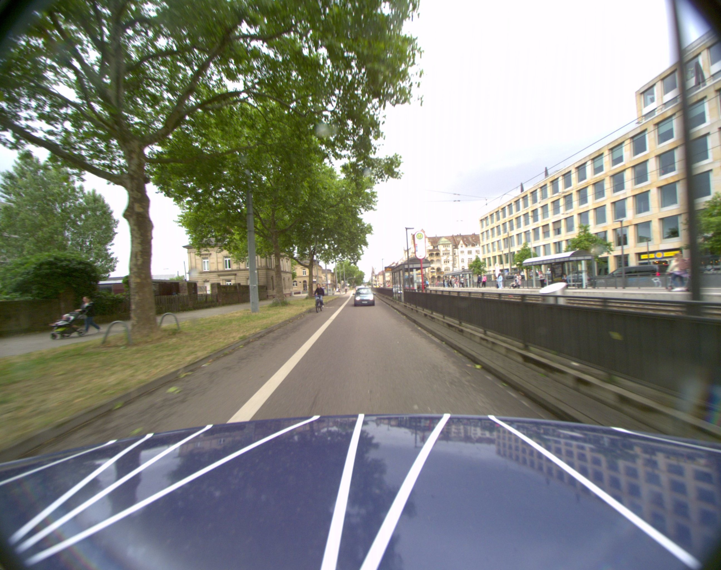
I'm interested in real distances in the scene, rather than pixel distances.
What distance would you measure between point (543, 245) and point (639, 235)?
54.1 feet

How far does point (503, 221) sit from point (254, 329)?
67517 mm

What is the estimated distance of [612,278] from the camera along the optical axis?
17.9 metres

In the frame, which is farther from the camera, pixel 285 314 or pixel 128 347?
pixel 285 314

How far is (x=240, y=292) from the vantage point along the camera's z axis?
3201cm

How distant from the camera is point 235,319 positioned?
46.5ft

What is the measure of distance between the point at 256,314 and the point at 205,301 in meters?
11.8

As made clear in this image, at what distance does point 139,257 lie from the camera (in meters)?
7.73

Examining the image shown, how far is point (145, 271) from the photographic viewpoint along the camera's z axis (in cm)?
786

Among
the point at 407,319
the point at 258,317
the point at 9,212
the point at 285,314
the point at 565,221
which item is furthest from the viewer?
the point at 565,221

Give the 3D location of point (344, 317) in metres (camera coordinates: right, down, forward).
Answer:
(-0.94, 1.60, 13.49)

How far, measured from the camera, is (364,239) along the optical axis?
121 ft

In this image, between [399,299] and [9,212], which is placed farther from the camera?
[9,212]

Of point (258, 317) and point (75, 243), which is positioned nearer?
point (258, 317)

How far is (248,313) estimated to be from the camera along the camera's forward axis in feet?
59.0

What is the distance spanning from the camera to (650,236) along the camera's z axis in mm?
31113

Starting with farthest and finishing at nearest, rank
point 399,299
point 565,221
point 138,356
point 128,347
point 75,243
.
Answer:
point 565,221 → point 75,243 → point 399,299 → point 128,347 → point 138,356

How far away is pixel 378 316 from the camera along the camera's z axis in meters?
13.8

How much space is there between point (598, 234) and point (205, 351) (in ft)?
170

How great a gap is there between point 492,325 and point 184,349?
804 centimetres

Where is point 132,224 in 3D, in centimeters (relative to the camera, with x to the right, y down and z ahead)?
(-686, -189, 758)

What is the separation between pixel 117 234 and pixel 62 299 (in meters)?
19.7

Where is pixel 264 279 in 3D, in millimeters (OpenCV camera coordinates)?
(-16176, -1453, 41877)
